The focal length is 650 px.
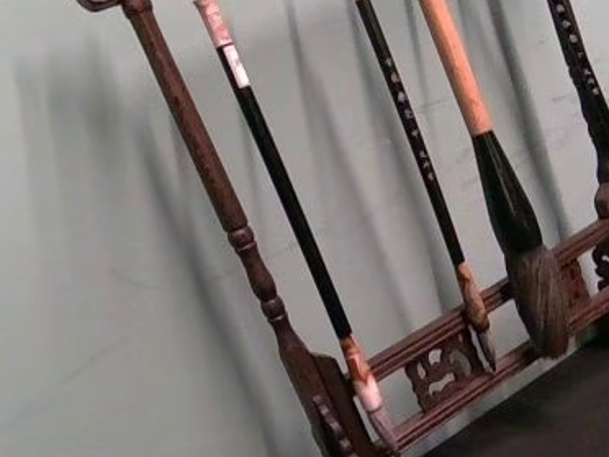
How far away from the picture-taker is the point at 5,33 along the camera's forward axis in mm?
328

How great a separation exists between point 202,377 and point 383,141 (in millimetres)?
179

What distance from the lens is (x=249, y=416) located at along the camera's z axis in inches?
15.69

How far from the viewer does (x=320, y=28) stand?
36.8cm

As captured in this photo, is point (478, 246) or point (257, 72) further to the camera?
point (478, 246)

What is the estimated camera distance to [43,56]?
13.17 inches

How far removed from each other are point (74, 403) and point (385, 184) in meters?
0.222

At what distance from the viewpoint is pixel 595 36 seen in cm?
41.9

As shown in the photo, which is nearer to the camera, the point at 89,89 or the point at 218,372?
the point at 89,89

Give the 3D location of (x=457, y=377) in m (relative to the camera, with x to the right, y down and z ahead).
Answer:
(0.080, 0.078, 0.332)

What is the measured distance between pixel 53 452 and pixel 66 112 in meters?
0.191

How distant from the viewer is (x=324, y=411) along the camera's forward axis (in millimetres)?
288

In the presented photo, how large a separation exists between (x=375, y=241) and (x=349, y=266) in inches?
0.88

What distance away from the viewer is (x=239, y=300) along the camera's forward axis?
0.386 metres

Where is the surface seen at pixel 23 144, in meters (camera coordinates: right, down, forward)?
(-0.145, -0.043, 0.339)

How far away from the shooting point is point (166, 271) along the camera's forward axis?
37.1cm

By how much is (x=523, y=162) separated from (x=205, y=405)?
9.98 inches

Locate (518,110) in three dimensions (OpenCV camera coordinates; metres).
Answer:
(0.137, -0.075, 0.410)

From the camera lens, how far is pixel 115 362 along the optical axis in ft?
1.214

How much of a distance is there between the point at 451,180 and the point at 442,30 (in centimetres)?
10.6
